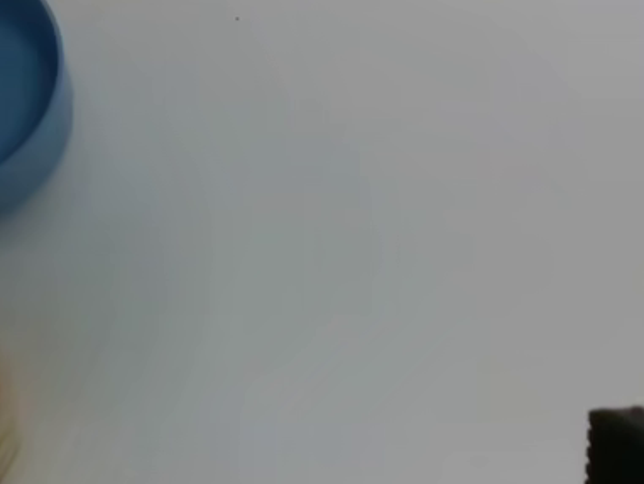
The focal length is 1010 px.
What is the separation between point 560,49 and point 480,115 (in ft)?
0.16

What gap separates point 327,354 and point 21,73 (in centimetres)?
20.4

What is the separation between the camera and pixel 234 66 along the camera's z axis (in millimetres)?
477

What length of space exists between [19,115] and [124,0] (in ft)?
0.24

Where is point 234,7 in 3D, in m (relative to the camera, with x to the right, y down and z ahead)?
(-0.042, -0.111, 0.489)

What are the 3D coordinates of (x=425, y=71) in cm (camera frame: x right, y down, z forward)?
(4.7, -7.7, 47.8)

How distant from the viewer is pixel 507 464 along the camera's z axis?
404 mm

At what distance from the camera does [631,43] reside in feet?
1.59

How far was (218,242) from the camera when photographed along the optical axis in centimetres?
44.3

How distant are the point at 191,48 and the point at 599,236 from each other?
0.20 m

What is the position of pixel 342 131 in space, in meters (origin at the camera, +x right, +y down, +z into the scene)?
(0.009, -0.050, 0.466)

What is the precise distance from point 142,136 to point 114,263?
0.06 metres

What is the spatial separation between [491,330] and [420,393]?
40mm

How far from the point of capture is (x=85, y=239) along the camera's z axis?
0.44 metres

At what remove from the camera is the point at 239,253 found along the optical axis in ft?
1.45

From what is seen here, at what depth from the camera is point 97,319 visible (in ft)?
1.41

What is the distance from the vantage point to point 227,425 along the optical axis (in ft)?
1.35

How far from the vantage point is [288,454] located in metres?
0.41
